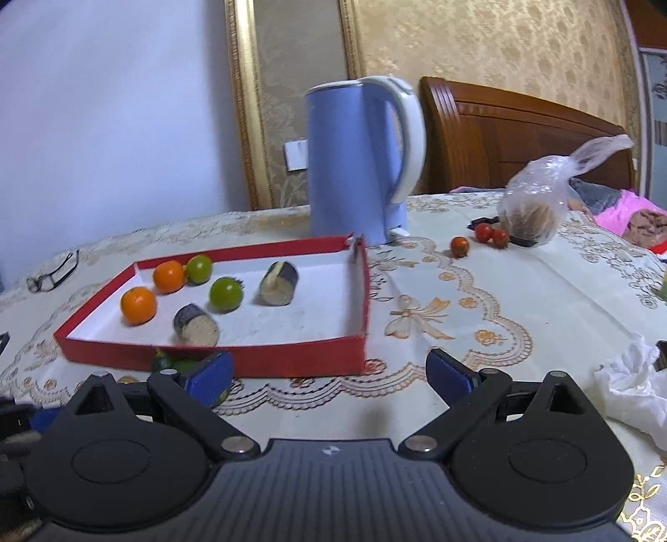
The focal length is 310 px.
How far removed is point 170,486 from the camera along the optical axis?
0.132 feet

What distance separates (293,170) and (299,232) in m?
0.473

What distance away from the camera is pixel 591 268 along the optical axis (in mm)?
298

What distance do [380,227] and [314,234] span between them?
0.356 feet

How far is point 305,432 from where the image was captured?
6.82 inches

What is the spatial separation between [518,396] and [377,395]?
12.7 centimetres

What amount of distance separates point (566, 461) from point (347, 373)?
6.99 inches

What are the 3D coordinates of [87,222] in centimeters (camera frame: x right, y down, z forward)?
(-88.2, -20.0, 87.2)

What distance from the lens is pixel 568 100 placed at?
3.596 ft

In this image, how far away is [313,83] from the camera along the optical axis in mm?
822

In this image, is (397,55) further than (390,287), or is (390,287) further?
(397,55)

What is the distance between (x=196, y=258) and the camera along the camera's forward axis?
0.361m

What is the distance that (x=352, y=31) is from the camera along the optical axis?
2.497 ft

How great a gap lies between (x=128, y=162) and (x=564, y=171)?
3.798ft

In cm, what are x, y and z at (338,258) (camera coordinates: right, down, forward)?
(1.1, -2.3, 37.0)

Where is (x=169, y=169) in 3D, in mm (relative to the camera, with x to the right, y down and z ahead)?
(-530, -359, 895)

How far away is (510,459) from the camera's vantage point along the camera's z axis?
0.150ft

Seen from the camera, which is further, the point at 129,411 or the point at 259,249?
the point at 259,249

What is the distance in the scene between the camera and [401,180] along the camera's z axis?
0.369 m

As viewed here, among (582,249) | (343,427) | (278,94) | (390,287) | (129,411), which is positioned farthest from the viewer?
(278,94)

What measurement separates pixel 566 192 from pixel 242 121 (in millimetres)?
822

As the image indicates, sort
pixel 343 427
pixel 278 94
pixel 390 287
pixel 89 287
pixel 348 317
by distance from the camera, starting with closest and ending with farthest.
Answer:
pixel 343 427 < pixel 348 317 < pixel 390 287 < pixel 89 287 < pixel 278 94

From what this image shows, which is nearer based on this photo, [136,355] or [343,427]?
[343,427]
